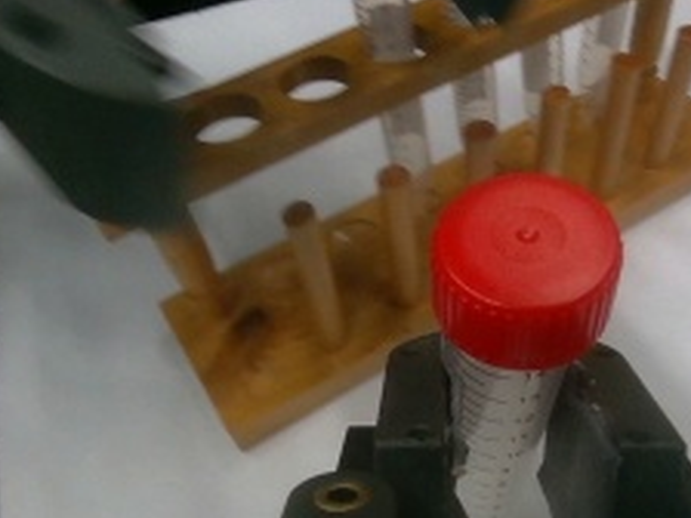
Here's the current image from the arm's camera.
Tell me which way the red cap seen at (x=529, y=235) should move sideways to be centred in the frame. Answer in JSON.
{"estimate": "left"}
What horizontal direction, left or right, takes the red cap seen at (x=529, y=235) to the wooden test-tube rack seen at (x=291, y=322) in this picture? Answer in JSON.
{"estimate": "left"}
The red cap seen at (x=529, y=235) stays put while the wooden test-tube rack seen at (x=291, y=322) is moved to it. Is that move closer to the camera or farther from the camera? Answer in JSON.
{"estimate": "closer"}
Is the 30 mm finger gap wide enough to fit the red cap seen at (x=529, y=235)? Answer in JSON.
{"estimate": true}
